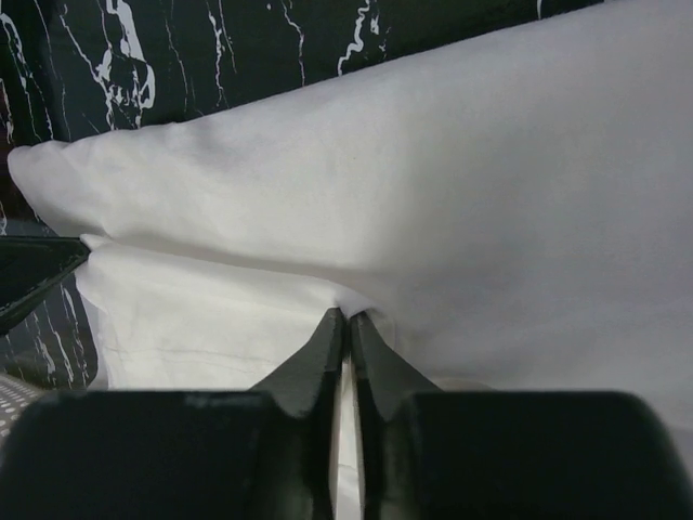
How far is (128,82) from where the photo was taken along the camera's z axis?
0.692 feet

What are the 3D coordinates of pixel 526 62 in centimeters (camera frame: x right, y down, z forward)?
(4.1, -4.8, 9.9)

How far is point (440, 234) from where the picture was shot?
12.7 centimetres

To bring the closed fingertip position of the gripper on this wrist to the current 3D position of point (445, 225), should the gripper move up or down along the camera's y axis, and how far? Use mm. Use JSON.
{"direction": "up", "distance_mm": 31}

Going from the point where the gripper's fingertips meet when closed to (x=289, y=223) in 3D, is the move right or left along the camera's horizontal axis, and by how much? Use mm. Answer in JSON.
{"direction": "left", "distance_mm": 21}

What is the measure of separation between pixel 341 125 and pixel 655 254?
90mm

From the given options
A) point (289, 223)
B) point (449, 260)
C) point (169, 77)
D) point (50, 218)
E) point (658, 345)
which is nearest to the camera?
point (658, 345)

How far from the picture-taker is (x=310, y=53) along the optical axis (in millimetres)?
143

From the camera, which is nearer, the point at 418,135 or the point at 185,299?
the point at 418,135

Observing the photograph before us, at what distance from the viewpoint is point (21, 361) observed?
1.624 ft

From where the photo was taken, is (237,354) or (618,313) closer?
(618,313)

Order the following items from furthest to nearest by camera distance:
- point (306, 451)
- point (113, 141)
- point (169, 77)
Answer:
point (113, 141) > point (169, 77) > point (306, 451)

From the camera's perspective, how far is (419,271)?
0.443 ft

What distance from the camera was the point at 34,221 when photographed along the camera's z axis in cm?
34.4

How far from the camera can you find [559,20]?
96mm

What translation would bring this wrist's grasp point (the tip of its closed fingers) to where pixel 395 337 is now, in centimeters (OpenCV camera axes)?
(1.7, 0.6, -0.3)

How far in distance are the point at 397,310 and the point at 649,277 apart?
71 millimetres

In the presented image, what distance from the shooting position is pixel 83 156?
236mm

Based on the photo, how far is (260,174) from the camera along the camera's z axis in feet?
0.507

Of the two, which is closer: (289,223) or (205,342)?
(289,223)

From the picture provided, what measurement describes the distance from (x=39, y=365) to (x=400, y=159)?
50.0 centimetres

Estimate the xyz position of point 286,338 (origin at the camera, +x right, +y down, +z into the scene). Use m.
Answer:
(-0.027, 0.030, 0.175)

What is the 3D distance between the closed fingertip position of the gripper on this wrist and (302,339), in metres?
0.029

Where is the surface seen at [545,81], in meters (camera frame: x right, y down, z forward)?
(0.046, -0.043, 0.098)

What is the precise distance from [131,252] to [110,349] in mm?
88

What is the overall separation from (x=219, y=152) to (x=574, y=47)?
0.122 metres

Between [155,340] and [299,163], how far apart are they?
149 mm
